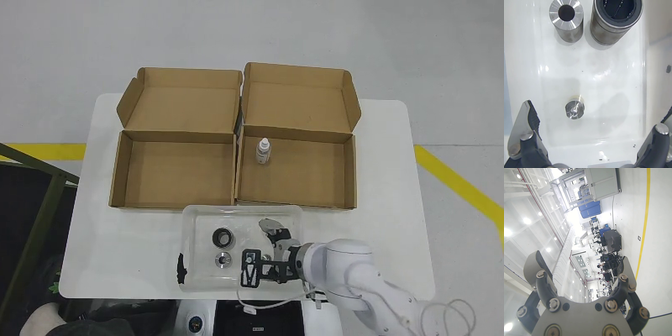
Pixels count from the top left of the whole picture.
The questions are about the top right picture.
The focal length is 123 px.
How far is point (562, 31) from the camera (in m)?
0.139
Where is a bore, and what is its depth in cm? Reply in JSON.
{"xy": [566, 18], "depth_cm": 14.1}
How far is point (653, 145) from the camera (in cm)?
7.5
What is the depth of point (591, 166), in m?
0.214
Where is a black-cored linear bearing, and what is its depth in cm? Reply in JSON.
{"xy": [617, 10], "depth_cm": 15.2}
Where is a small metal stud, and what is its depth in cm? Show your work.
Location: (574, 109)
Edge pixels: (571, 98), (578, 118)
Apparent span = √((578 - 571)² + (118 - 98)²) = 21 px
Real span ≈ 2.6 cm
Depth = focal length × real span / apparent span = 123 × 2.6 / 21 = 15.2 cm
